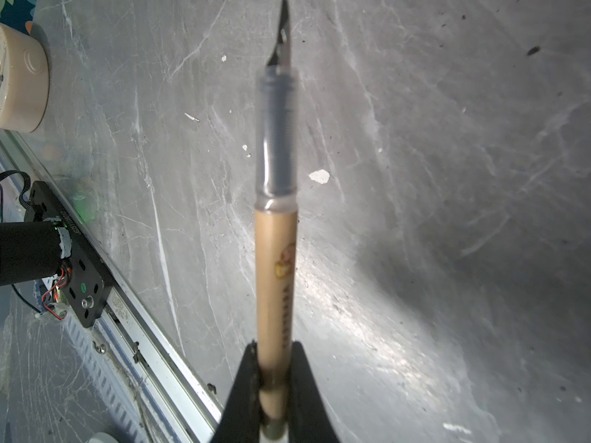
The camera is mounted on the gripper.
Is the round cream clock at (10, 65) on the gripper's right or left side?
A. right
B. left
B.

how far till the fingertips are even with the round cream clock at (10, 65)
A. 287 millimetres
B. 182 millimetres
A.

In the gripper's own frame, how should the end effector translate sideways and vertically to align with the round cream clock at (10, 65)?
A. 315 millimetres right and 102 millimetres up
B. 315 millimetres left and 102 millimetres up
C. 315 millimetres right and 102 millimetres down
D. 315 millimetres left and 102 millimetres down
B.

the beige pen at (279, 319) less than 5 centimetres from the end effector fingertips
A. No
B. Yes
B.

